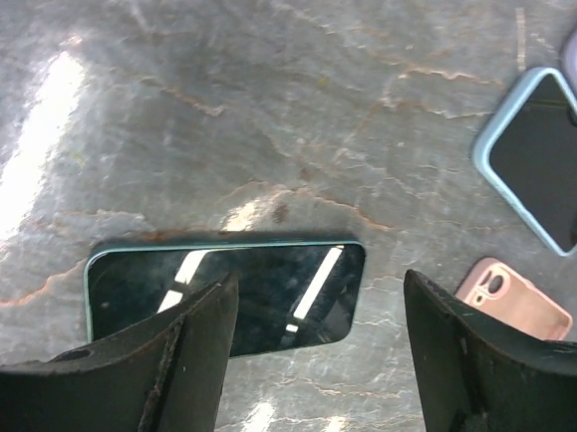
How much more must the gripper move forward for its fingers to be level with the phone seen at x=548, y=164?
[A] 20.0 in
[B] 9.9 in
[C] 4.9 in
[D] 40.1 in
C
Can you see if the phone seen at x=548, y=164 is left of the fingertips?
[A] Yes
[B] No
B
How far ahead of the fingertips is the light blue case seen at x=525, y=85, measured along the gripper's pointing direction?
[A] 5.5 in
[B] 8.6 in
A
lateral offset of the light blue case seen at x=525, y=85 from the gripper fingers?
[A] left 4.9 in
[B] right 4.9 in
B
